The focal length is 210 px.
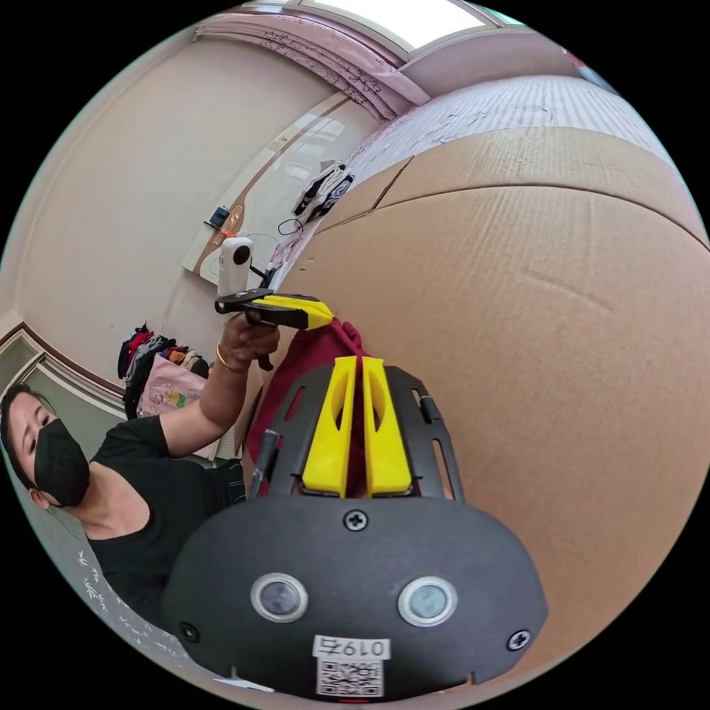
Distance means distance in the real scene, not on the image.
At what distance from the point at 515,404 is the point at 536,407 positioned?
0.77 inches

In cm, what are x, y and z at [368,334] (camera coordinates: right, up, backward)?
(2.0, 4.2, -33.5)

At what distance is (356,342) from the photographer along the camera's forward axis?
29.3 cm

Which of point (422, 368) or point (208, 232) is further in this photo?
point (208, 232)

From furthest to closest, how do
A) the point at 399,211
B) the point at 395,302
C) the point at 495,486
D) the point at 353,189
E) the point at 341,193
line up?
the point at 341,193, the point at 353,189, the point at 399,211, the point at 395,302, the point at 495,486

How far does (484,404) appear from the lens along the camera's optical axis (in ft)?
0.555

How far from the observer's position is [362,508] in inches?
1.87

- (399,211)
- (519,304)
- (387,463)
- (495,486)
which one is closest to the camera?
(387,463)

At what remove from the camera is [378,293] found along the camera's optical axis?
36.3 centimetres

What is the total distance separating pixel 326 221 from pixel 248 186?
120.2 centimetres

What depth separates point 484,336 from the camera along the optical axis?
7.55 inches

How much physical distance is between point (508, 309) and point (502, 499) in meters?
0.180

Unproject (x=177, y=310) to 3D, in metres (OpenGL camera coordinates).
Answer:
(-1.756, 0.489, -1.548)

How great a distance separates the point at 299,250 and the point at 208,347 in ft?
4.788

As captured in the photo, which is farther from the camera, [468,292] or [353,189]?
[353,189]

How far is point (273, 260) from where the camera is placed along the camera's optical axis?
1.517 m

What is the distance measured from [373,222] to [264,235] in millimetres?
1468

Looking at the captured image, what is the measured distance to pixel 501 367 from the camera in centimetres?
16.9

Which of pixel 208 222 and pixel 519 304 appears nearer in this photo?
pixel 519 304

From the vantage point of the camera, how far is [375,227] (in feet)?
1.611

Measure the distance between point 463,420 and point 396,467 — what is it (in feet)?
0.473

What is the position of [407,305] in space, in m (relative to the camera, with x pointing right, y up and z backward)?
(0.076, 0.080, -0.294)

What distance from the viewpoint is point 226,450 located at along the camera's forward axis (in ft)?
4.948
